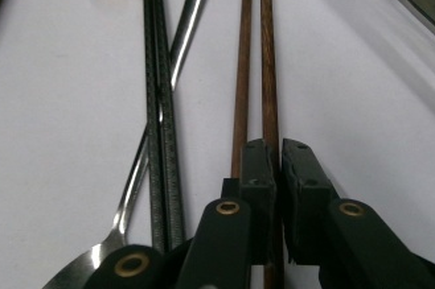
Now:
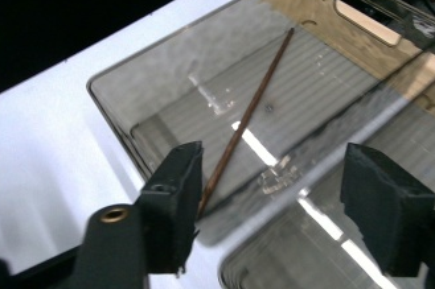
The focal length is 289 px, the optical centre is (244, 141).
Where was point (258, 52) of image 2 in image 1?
out of view
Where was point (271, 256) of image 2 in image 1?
out of view
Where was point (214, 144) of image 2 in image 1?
out of view
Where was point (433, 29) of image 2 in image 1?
out of view
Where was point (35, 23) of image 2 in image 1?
out of view
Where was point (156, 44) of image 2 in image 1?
out of view
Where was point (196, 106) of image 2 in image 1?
out of view
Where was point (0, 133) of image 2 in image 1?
out of view
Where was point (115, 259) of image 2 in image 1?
on the gripper
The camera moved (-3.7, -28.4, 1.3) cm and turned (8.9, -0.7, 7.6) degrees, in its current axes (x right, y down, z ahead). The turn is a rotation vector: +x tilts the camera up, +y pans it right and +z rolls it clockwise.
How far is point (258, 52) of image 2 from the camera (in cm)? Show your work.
Same point in image 1: out of view, so can't triangulate
Depth ≈ 33.4 cm
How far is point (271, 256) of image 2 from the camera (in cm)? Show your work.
Same point in image 1: out of view, so can't triangulate
Depth ≈ 22.5 cm
